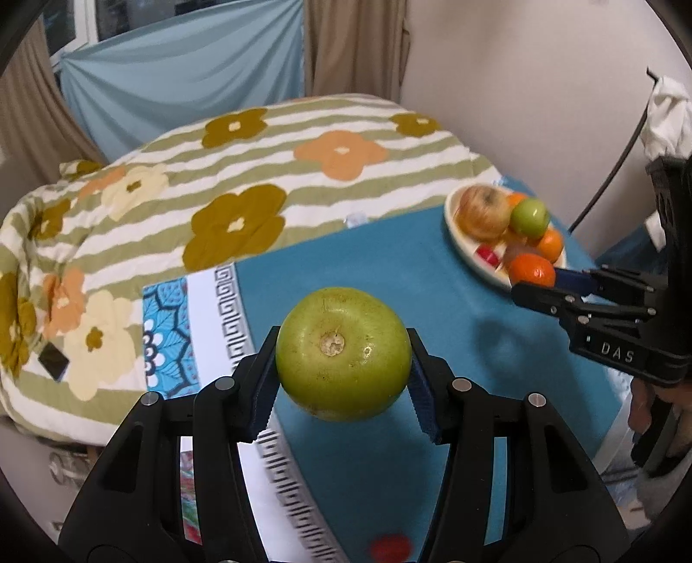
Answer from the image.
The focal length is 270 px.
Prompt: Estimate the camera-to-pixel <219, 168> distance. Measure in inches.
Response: Approx. 28.6 inches.

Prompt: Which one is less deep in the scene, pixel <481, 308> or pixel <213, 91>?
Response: Pixel <481, 308>.

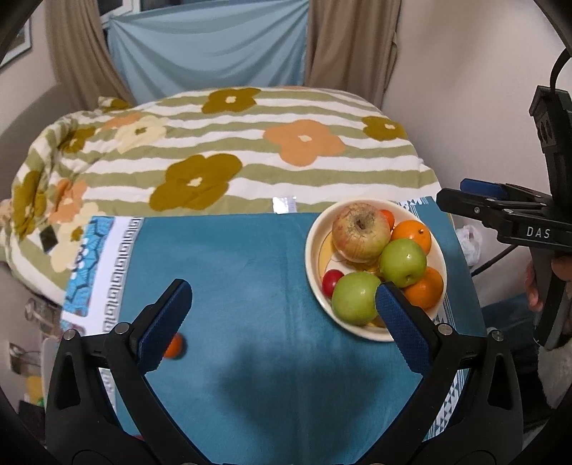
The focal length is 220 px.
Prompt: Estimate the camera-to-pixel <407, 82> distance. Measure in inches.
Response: Approx. 34.9 inches.

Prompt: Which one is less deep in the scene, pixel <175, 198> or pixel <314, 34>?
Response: Pixel <175, 198>.

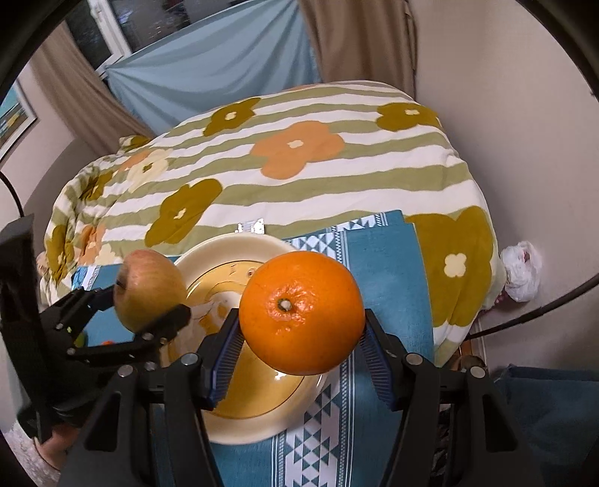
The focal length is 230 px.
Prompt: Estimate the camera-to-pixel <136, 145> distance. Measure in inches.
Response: Approx. 44.8 inches.

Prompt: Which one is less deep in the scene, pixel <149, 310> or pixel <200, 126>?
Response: Pixel <149, 310>.

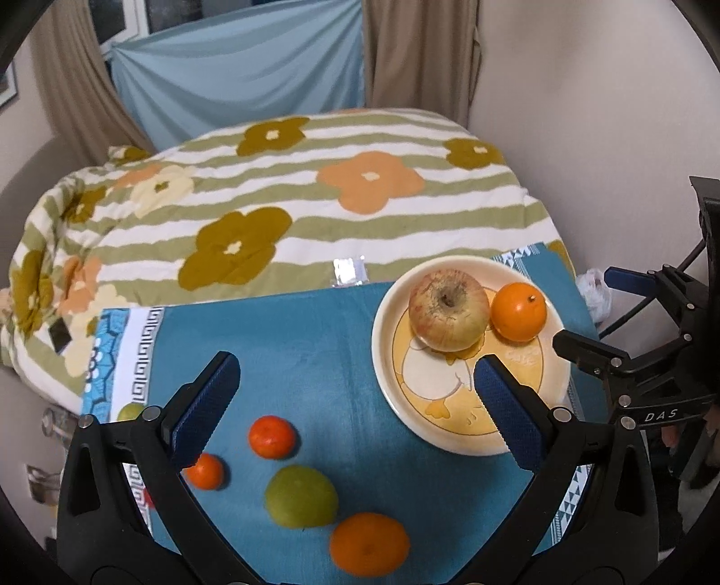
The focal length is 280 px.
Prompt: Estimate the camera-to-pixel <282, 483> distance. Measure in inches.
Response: Approx. 5.8 inches.

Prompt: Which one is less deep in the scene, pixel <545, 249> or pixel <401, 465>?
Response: Pixel <401, 465>.

